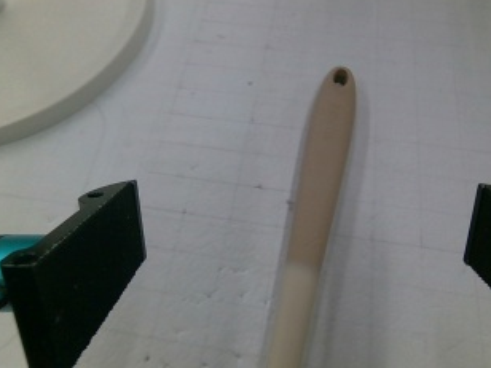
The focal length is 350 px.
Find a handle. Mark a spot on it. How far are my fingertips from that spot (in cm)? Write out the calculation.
Where the fingertips would meet: at (299, 199), depth ≈ 11.4 cm
Handle: at (322, 169), depth ≈ 16.9 cm
Ahead = object depth - fingertip depth = 16.9 - 11.4 = 5.5 cm
Right of the fingertips ≈ 1.6 cm
Down from the fingertips ≈ -1.1 cm
Distance = sqrt(ahead^2 + right^2 + down^2) = sqrt(5.5^2 + 1.6^2 + (-1.1)^2) = 5.8 cm
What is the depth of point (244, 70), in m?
0.216
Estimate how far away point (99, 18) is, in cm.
22.2
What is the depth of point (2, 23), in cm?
22.1
